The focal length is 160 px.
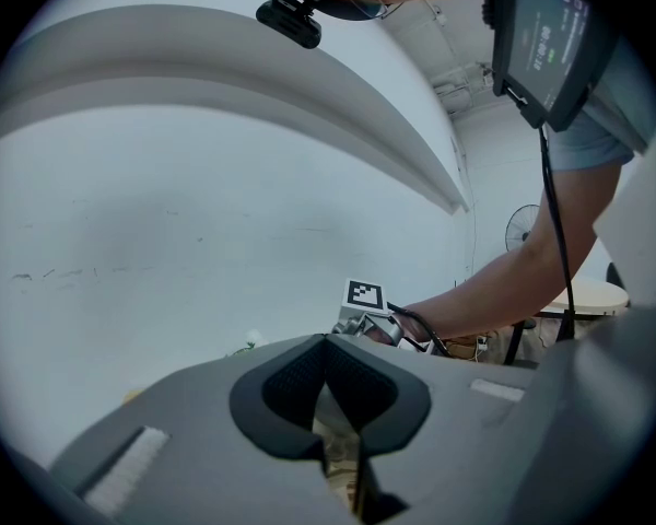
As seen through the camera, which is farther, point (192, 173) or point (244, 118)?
point (244, 118)

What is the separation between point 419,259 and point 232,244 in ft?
3.327

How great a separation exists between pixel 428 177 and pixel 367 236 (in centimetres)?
95.2

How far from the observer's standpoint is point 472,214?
1.818 meters

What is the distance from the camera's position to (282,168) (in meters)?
0.377

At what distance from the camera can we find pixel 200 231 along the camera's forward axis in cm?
27.2

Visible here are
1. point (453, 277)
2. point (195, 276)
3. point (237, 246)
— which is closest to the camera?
point (195, 276)

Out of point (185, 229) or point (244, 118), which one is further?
point (244, 118)

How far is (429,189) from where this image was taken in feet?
3.739

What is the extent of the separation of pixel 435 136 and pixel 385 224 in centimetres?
79.7

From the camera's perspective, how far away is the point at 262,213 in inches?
13.93

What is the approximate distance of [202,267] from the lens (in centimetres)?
27.8

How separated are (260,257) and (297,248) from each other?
3.89 inches

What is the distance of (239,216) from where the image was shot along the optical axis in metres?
0.321

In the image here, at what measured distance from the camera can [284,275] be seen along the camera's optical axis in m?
0.394

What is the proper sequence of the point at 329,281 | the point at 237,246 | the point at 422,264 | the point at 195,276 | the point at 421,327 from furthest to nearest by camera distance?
1. the point at 422,264
2. the point at 329,281
3. the point at 237,246
4. the point at 195,276
5. the point at 421,327

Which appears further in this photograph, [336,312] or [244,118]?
[336,312]

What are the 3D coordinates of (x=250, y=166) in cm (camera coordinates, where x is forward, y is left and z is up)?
(32.6, 17.8, 21.9)

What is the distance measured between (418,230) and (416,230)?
4.1 cm

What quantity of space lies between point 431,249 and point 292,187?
3.812ft

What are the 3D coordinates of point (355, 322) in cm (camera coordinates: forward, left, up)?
(22.7, -4.0, -8.5)

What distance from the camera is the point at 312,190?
43.7 centimetres

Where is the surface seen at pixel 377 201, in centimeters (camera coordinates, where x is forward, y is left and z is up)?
(64.8, -20.8, 25.4)
